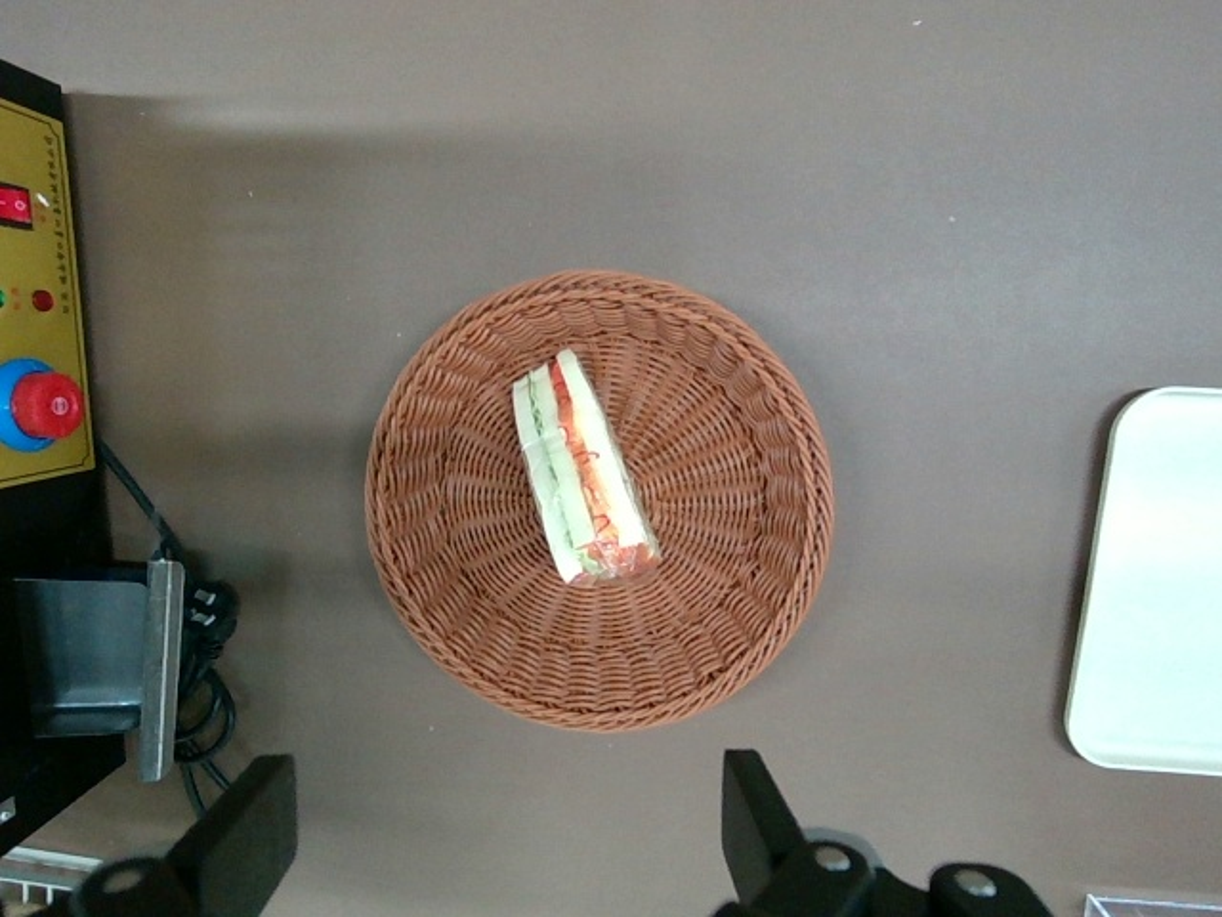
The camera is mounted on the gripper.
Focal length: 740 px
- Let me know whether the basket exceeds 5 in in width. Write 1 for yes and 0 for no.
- 1
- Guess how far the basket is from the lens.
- 19.2 in
